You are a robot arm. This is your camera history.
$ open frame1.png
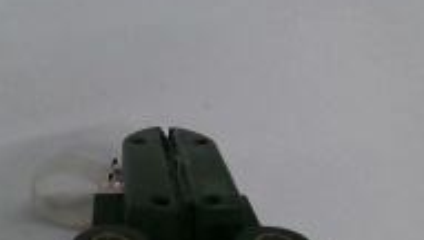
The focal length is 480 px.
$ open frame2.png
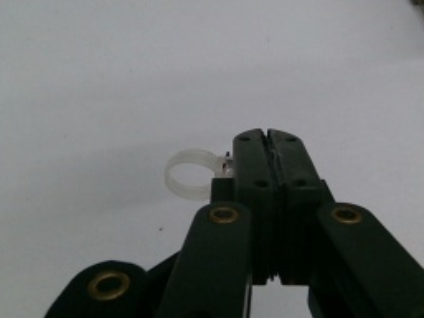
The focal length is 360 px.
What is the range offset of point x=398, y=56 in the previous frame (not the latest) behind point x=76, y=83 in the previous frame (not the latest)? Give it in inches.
1.9 inches

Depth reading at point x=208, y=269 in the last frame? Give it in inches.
2.4 inches

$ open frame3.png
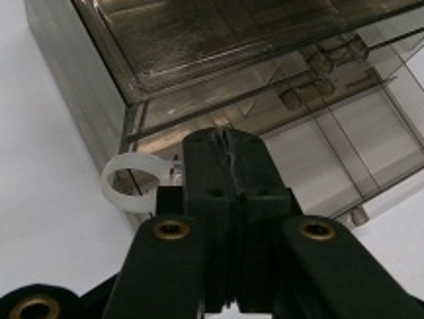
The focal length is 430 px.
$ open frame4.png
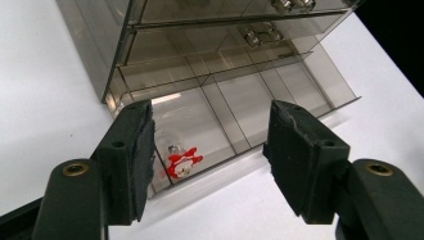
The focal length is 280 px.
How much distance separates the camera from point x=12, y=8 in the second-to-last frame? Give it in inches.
10.8 inches

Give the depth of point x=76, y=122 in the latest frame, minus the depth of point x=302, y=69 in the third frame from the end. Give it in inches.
-1.7 inches

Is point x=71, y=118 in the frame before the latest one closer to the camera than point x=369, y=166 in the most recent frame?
no

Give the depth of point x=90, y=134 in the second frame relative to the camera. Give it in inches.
7.2 inches

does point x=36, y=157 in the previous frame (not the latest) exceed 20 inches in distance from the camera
no

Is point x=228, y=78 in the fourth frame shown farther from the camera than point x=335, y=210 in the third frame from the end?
yes

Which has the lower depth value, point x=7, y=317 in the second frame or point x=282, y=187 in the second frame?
point x=282, y=187 in the second frame

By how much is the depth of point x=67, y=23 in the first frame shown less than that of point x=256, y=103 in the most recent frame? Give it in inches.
4.6 inches

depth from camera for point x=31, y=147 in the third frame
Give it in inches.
9.5 inches

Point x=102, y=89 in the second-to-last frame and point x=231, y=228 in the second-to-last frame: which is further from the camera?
point x=102, y=89 in the second-to-last frame

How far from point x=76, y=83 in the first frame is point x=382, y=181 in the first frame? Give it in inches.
4.0 inches

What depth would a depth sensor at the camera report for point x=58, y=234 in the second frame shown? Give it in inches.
6.6 inches

